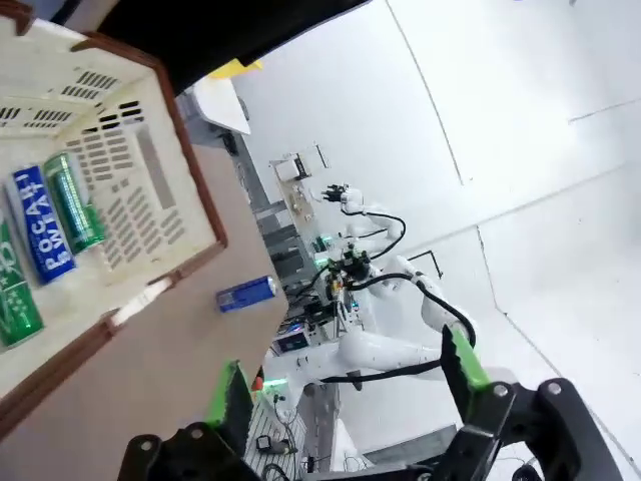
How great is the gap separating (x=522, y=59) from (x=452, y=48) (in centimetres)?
79.5

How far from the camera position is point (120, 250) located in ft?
1.470

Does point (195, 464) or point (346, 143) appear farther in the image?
point (346, 143)

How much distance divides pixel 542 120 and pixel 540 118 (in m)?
0.032

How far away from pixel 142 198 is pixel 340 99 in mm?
3262

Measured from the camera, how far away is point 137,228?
442mm

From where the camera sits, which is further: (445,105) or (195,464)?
(445,105)

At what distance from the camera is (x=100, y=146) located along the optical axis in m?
0.416

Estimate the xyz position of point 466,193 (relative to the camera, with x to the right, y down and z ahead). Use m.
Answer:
(1.547, -0.557, 3.486)

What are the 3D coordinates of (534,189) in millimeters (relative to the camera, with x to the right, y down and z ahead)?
(2347, -625, 3382)

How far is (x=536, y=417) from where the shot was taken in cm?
9.4

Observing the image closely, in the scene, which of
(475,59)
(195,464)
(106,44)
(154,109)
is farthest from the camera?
(475,59)

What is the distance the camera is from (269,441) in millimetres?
1019

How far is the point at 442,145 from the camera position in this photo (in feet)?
11.102

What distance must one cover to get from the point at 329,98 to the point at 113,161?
3251 mm

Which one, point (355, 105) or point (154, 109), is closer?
point (154, 109)

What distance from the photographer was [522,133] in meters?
3.240

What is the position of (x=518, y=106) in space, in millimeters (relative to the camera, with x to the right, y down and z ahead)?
(2102, -1464, 3165)

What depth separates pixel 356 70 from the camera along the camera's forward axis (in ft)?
10.659

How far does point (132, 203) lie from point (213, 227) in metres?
0.119

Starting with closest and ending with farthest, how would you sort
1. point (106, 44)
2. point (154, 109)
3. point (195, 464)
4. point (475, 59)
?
point (195, 464)
point (106, 44)
point (154, 109)
point (475, 59)

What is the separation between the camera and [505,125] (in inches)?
127.55

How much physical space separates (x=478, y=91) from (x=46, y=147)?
3.724m
